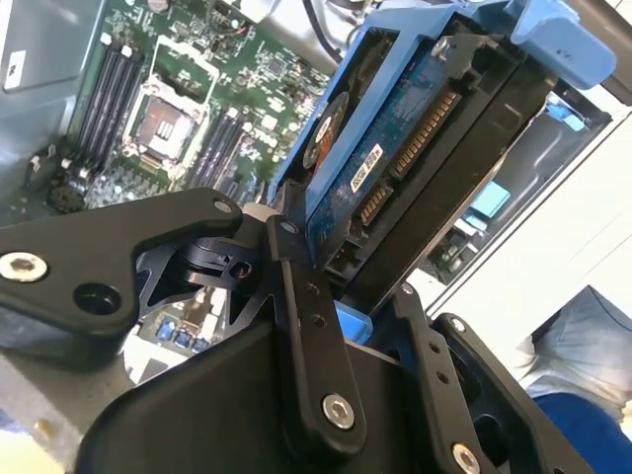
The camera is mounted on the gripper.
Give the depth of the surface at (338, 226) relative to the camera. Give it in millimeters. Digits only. 119
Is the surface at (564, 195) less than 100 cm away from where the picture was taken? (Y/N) Y
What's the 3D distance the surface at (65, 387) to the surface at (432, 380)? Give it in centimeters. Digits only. 7.0
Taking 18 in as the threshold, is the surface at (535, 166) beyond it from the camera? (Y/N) N
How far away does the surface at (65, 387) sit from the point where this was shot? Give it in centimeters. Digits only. 6.1
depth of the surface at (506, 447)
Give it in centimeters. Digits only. 9.0
